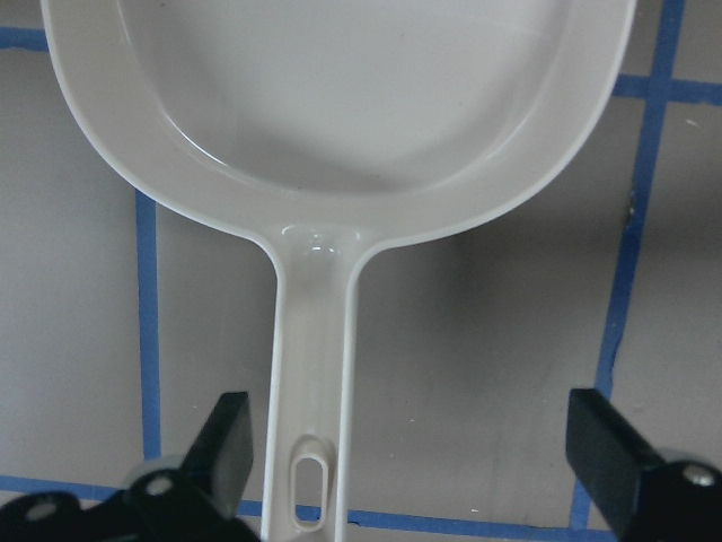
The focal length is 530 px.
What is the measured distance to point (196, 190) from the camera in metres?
0.226

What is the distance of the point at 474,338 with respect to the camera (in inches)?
10.54

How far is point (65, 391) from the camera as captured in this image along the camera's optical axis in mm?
281

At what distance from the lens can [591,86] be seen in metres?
0.202

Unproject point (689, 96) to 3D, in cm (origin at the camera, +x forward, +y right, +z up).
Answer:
(23.9, 14.5, 7.9)

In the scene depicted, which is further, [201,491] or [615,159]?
[615,159]

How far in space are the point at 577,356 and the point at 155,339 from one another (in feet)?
0.711

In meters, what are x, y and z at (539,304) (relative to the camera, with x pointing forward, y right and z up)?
(0.263, 0.085, -0.017)

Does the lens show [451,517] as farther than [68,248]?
Yes

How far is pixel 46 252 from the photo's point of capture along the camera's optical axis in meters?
0.264

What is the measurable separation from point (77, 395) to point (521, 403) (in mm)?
236

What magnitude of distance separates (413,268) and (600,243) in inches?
3.59

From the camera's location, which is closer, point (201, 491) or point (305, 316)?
point (201, 491)

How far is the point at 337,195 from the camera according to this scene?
25.1 centimetres

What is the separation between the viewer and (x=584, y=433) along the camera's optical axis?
0.131 m

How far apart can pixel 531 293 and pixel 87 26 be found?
9.23 inches

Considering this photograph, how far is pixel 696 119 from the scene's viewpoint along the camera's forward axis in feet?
0.791

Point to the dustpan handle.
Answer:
(310, 395)
